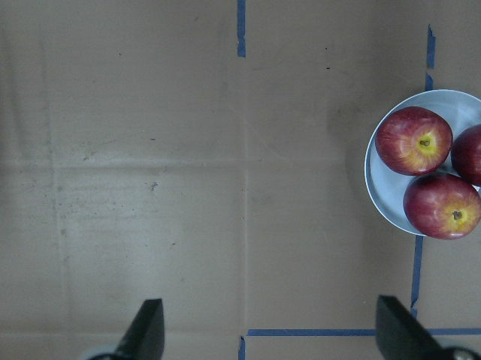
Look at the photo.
From the camera's view, to sweep the apple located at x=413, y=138 away from the gripper, do you sweep to the right?
Answer:
yes
Reading the photo left to right like a line of English text, do you come to the apple after or before the photo's centre?
Answer:
after
